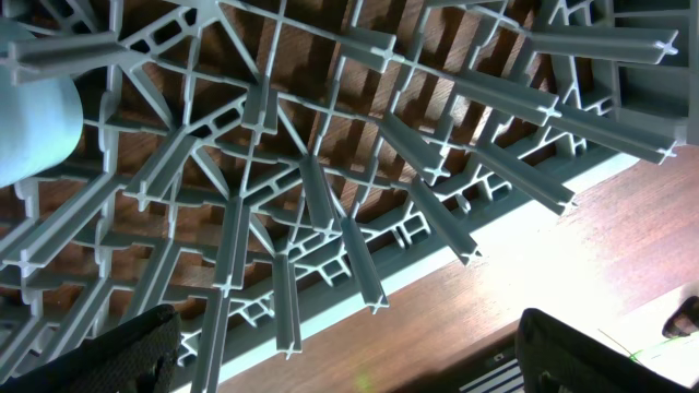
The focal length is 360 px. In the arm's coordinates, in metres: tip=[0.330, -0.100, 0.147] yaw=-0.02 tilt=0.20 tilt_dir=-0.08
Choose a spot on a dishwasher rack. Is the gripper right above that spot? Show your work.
Dishwasher rack: at (306, 187)
Going straight down, the gripper lands at: (310, 188)
Gap right in the image ≈ -0.002 m
Gap up in the image ≈ -0.005 m
Image right, in the arm's axes = (cos(yaw), sin(yaw)) = (cos(-0.02), sin(-0.02)) = (1.000, -0.020)
Image up, in the arm's axes = (-sin(yaw), cos(yaw)) = (0.020, 1.000)
Move = gap right · image right + gap up · image up = -0.002 · (1.000, -0.020) + (-0.005) · (0.020, 1.000) = (-0.002, -0.005) m
Goal = tip + move = (0.330, -0.100) + (-0.002, -0.005) = (0.328, -0.105) m
Distance to move = √((-0.002)² + (-0.005)²) = 0.005 m
Lined up (within 0.02 m)? 0.005 < 0.02, so yes
